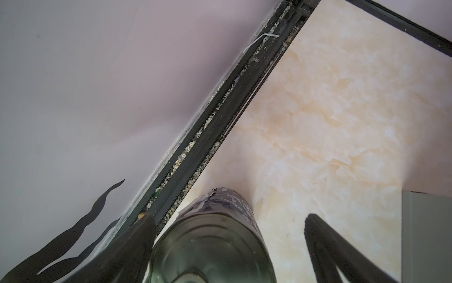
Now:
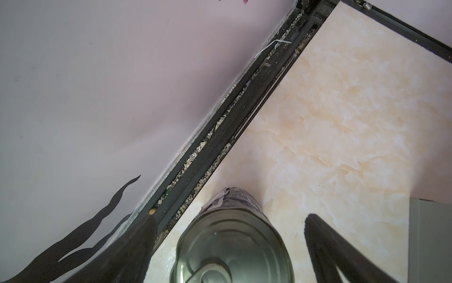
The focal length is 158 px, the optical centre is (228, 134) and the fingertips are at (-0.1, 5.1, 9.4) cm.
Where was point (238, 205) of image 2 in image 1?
[217, 209]
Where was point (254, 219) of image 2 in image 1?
[234, 224]
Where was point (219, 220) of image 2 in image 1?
[197, 225]
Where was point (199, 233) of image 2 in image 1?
[175, 240]
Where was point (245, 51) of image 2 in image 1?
[234, 46]
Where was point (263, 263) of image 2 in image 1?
[244, 271]
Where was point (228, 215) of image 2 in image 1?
[206, 221]
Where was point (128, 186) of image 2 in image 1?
[111, 191]
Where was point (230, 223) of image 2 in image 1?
[208, 228]
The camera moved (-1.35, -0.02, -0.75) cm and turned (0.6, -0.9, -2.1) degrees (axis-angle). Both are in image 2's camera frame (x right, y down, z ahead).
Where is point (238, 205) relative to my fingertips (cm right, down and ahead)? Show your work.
Same point in image 1: (217, 209)
Lens distortion: small
With the camera's turn undone = (217, 209) rotated by (-0.6, 0.9, 2.1) degrees = (217, 211)
Disparity in x = 217 - 238 = -21 px
Pixels from centre = 217 - 228 = -11 px
Depth = (focal length * move right - pixels from centre * move ahead) / disparity = (158 * (-1.35) - (-11) * (-0.75)) / (-21) = (-213.3 - 8.25) / (-21) = -221.55 / (-21) = 10.6 cm
Right of the camera: about 0.6 cm
Down from the camera: about 4.4 cm
From the fingertips = (right, down, depth) - fingertips = (0.6, 4.4, 10.6) - (-0.1, 5.1, 9.4) = (0.7, -0.7, 1.2) cm
If I closed now, would that point be between the fingertips? maybe
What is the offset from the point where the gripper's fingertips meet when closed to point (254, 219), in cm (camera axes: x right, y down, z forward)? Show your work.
Same point in image 1: (234, 224)
Lens distortion: small
With the camera's turn undone = (234, 224) rotated by (-0.6, 0.9, 2.1) degrees = (233, 226)
Disparity in x = 233 - 254 = -21 px
Pixels from centre = 233 - 228 = 5 px
Depth = (focal length * move right - pixels from centre * move ahead) / disparity = (158 * (-1.35) - 5 * (-0.75)) / (-21) = (-213.3 - (-3.75)) / (-21) = -209.55 / (-21) = 10.0 cm
Right of the camera: about 1.6 cm
Down from the camera: about 5.0 cm
From the fingertips = (right, down, depth) - fingertips = (1.6, 5.0, 10.0) - (-0.1, 5.1, 9.4) = (1.7, -0.1, 0.6) cm
If I closed now, would that point be between the fingertips? yes
